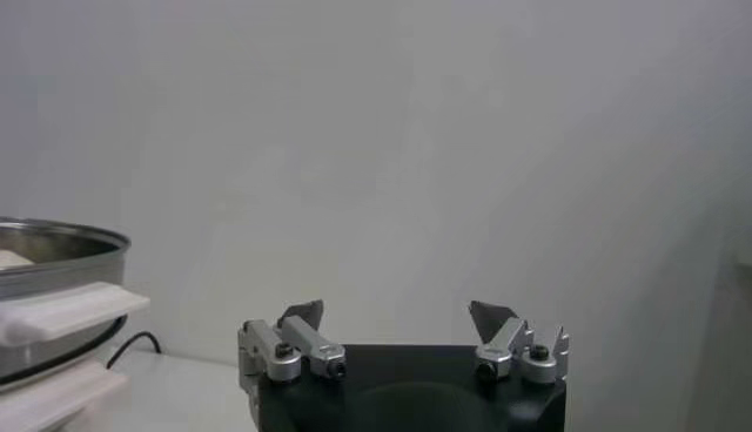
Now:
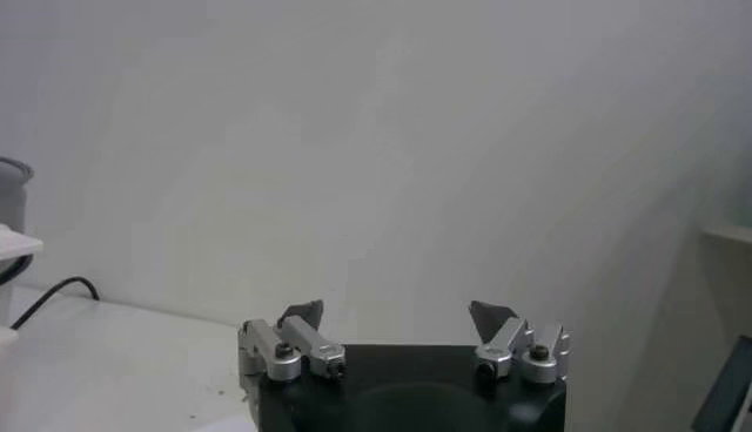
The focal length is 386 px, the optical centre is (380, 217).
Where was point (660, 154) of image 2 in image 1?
[682, 191]
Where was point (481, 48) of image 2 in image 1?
[499, 107]
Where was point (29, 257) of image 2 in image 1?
[126, 314]
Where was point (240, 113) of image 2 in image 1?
[287, 177]
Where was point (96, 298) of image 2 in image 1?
[159, 352]
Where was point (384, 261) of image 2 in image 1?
[424, 306]
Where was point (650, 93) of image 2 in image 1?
[663, 135]
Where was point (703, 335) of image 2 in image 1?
out of view
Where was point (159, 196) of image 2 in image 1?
[216, 255]
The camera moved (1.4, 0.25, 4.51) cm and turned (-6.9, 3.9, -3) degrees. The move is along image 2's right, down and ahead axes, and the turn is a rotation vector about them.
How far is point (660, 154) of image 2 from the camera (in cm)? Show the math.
In image 1: (682, 191)
Lens distortion: small
Corrected for the turn = (682, 191) rotated by (6.9, -3.9, 3) degrees = (647, 161)
Shift in x = 647 - 660 = -13 px
Pixels from centre = 647 - 380 = 267 px
Depth = (focal length * move right - pixels from centre * move ahead) / shift = (386 * 1.4 - 267 * 4.51) / (-13) = (540.4 - 1204.17) / (-13) = -663.77 / (-13) = 51.1 cm
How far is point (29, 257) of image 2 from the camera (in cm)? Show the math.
In image 1: (126, 314)
Lens distortion: small
Corrected for the turn = (126, 314) rotated by (6.9, -3.9, 3) degrees = (89, 255)
Shift in x = 89 - 29 = 60 px
Pixels from centre = 89 - 380 = -291 px
Depth = (focal length * move right - pixels from centre * move ahead) / shift = (386 * 1.4 - (-291) * 4.51) / 60 = (540.4 - (-1312.41)) / 60 = 1852.81 / 60 = 30.9 cm
